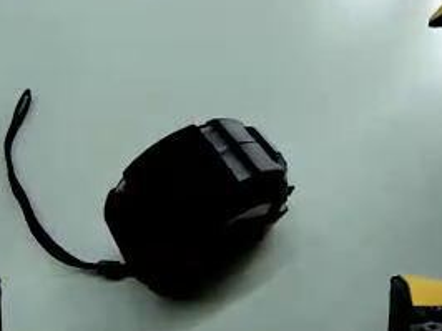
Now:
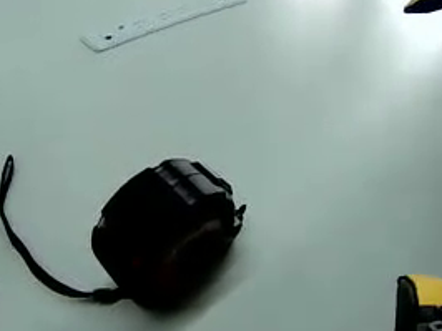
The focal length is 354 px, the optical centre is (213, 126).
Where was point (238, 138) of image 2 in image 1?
[287, 109]
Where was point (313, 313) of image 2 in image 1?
[340, 323]
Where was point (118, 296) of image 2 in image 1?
[126, 274]
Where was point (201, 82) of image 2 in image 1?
[253, 40]
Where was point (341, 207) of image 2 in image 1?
[387, 206]
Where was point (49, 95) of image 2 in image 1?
[82, 30]
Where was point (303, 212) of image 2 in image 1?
[347, 204]
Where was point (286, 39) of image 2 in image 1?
[347, 11]
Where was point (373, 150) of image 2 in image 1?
[426, 149]
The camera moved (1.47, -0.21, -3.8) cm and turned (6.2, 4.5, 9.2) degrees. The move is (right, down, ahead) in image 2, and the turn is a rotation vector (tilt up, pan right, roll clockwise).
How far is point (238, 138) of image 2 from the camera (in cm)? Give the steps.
In image 1: (287, 109)
Lens distortion: small
Corrected for the turn = (287, 109) rotated by (-6.2, -4.5, -9.2) degrees = (258, 138)
Parallax in x = 258 - 238 = 20 px
Pixels from centre = 258 - 213 = 45 px
Depth = (focal length * move right - pixels from centre * move ahead) / parallax = (354 * 1.47 - 45 * (-3.8)) / 20 = (520.38 - (-171)) / 20 = 691.38 / 20 = 34.6 cm
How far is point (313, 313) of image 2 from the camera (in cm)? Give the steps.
In image 1: (340, 323)
Lens distortion: too large to triangulate
Depth by eye ~ 21.1 cm
